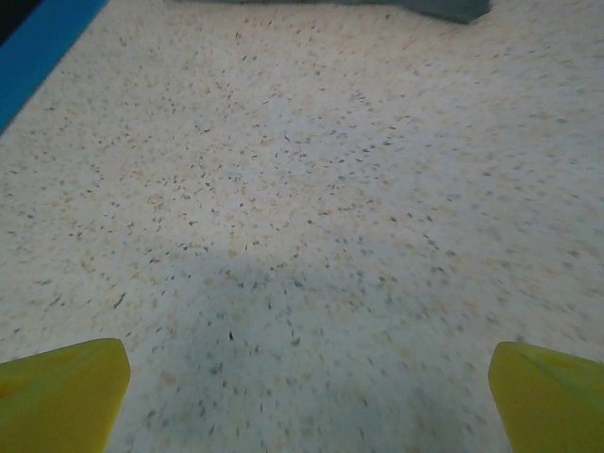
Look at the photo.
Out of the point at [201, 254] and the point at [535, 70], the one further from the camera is the point at [535, 70].
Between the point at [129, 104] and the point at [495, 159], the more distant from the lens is the point at [129, 104].
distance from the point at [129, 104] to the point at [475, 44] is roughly twenty-two centimetres
